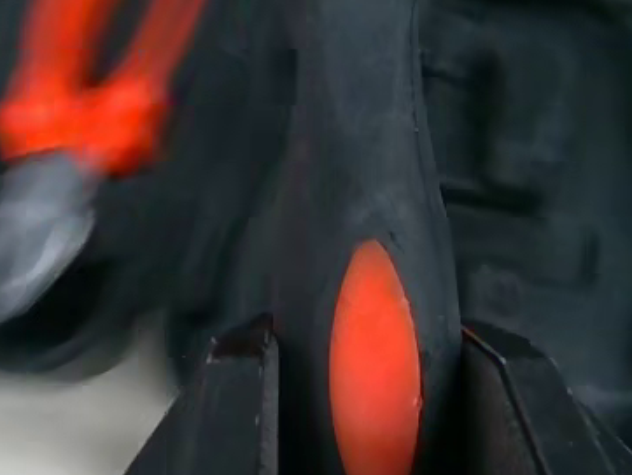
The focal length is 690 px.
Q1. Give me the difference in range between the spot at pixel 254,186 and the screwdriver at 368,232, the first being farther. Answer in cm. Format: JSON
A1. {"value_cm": 10.8}

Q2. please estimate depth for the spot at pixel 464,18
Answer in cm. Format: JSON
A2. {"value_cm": 21.4}

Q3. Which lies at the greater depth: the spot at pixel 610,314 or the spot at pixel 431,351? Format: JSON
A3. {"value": "spot at pixel 610,314"}

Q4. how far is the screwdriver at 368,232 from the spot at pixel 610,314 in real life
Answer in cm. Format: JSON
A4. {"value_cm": 12.9}

